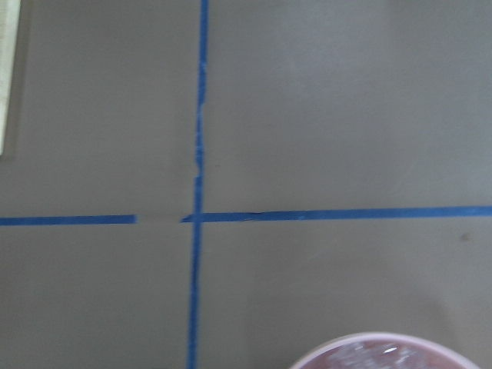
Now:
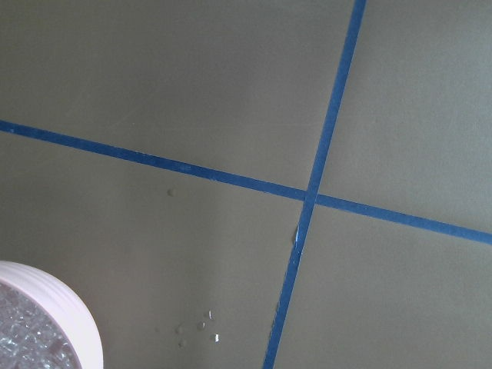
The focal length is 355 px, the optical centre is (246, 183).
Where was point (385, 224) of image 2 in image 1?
out of view
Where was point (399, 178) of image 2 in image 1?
out of view
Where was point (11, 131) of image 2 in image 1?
[301, 217]
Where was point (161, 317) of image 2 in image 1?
out of view
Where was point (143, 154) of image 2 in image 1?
[427, 209]
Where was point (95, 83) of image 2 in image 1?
[365, 158]
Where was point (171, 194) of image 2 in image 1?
[465, 239]
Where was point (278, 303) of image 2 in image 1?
out of view
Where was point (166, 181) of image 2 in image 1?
[457, 227]
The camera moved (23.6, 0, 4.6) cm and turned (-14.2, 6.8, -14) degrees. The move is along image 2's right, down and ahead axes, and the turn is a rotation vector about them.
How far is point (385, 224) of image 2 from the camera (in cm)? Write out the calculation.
Same point in image 1: out of view, so can't triangulate
Depth ≈ 33.4 cm
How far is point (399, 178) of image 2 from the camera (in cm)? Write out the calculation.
Same point in image 1: out of view, so can't triangulate
Depth ≈ 33.0 cm
